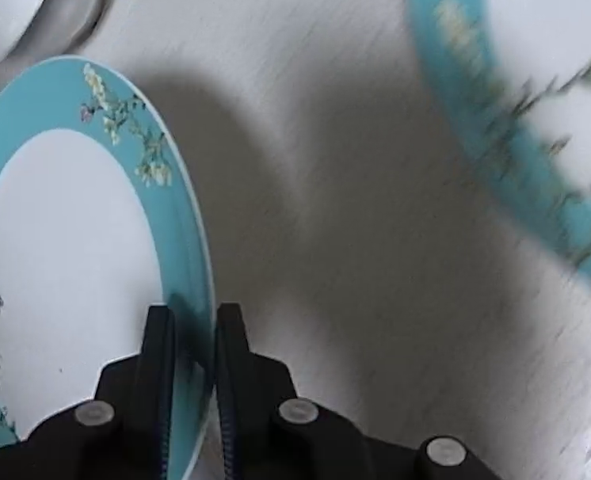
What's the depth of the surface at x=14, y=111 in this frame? It's about 18.8 centimetres away.
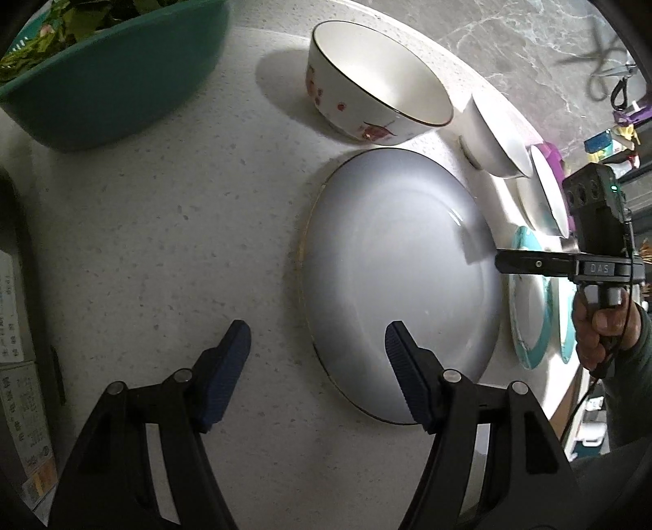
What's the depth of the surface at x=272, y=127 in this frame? It's about 16.0 centimetres away.
